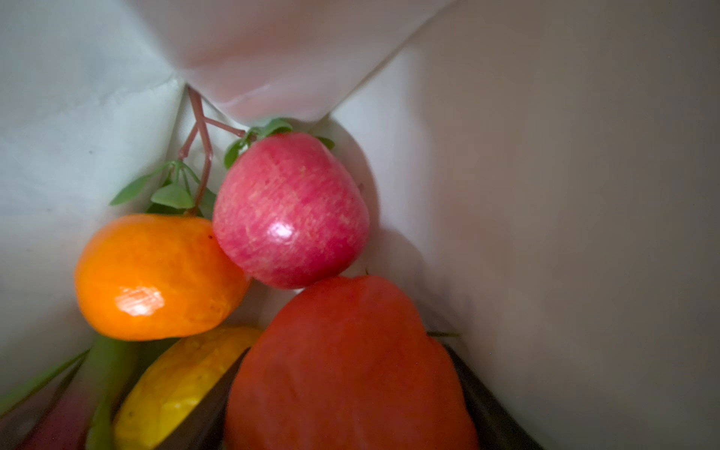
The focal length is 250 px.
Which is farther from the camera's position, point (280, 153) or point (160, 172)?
point (160, 172)

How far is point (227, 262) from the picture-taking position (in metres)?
0.100

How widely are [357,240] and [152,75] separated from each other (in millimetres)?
91

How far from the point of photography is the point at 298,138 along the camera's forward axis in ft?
0.285

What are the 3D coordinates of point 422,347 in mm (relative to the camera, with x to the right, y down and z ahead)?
(22, 35, 73)

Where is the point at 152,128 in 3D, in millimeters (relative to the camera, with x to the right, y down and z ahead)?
(-78, -34, 100)

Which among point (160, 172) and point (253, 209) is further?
point (160, 172)

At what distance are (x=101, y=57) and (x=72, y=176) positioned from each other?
0.041 metres

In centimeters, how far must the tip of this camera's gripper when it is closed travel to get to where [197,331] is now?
5.9

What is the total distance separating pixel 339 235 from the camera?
0.084 m

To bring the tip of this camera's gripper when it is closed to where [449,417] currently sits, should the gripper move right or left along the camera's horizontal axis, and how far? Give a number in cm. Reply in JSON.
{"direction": "right", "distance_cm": 2.5}

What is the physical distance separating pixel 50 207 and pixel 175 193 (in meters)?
0.038

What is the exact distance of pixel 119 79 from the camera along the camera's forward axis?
84mm

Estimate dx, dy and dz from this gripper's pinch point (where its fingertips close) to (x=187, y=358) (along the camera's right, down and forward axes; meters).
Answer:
(-0.062, 0.001, 0.004)

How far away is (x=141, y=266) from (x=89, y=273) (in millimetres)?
18

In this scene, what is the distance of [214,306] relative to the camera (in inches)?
3.81

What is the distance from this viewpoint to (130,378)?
100 millimetres

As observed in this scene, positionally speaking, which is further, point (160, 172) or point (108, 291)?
point (160, 172)

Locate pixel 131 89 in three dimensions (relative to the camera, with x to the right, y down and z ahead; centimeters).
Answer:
(-7.6, -4.3, 8.8)

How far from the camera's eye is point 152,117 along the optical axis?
0.099m

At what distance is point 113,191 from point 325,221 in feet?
0.288

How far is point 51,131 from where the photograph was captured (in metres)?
0.080

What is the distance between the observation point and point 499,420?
0.187ft
